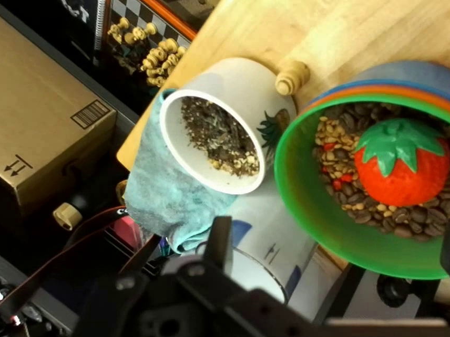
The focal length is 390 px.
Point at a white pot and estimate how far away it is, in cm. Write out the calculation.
Location: (236, 83)
Edge pixels: (197, 76), (265, 173)
Size in pixels = sqrt((265 - 197)^2 + (173 - 76)^2) = 118 px
Physical size ≈ 7.4 cm
Depth = focal length * physical size / size in pixels = 390 * 7.4 / 118 = 24.5 cm
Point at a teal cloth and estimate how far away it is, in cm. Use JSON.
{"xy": [175, 206], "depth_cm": 39.5}
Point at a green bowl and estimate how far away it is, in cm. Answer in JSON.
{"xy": [395, 256], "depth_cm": 23.4}
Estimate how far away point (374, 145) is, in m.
0.183
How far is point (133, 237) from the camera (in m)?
0.945
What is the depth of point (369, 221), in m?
0.246
